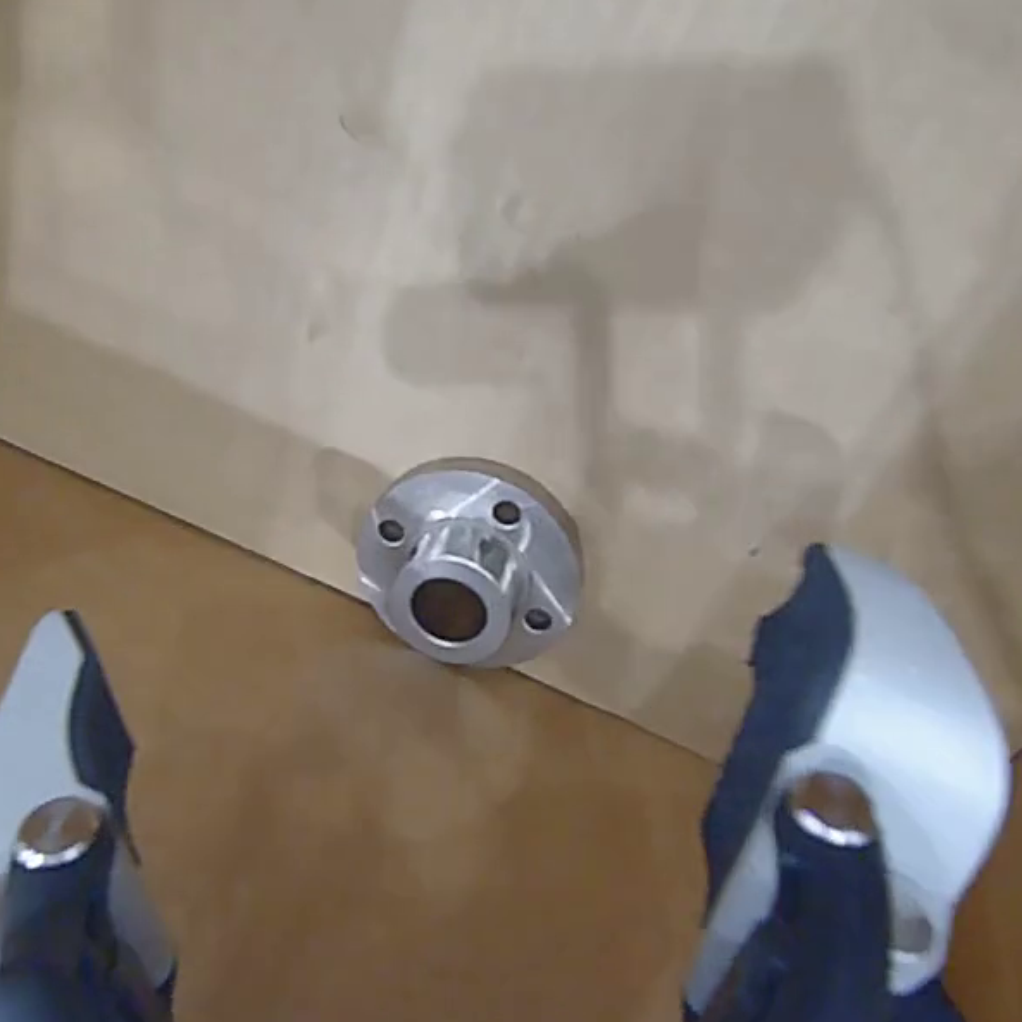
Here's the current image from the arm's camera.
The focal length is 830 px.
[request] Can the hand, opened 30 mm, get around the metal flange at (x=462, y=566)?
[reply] Nope.
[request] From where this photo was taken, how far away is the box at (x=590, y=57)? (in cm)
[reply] Roughly 14.3 cm from the viewpoint.
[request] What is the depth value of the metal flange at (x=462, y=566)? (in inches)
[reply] Roughly 7.5 in.
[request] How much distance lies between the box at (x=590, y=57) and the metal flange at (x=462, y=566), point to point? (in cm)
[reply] My estimate is 10.4 cm.
